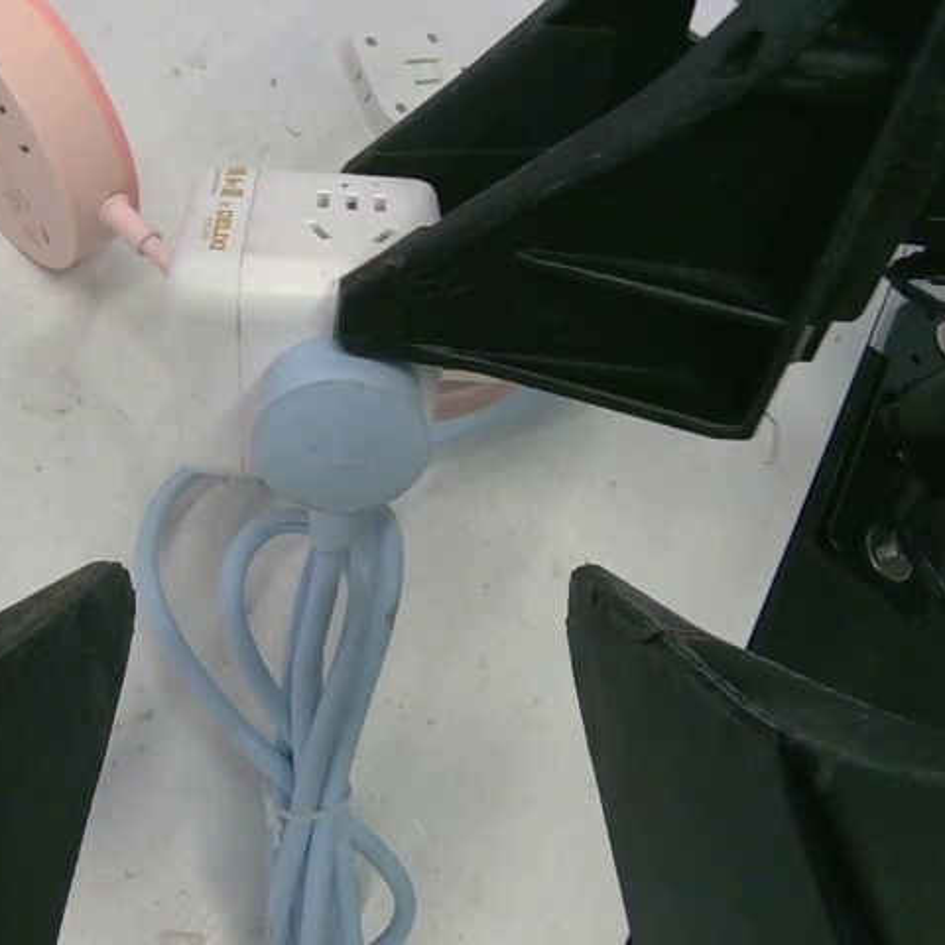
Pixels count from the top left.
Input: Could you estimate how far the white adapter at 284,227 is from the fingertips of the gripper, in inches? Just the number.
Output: 3
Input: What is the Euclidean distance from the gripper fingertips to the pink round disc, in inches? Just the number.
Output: 8
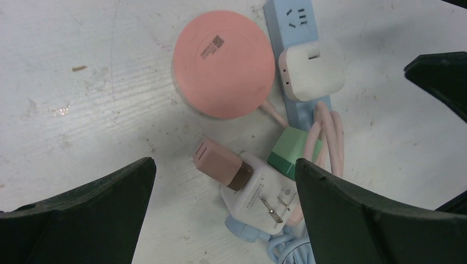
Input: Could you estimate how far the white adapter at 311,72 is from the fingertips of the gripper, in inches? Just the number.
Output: 6
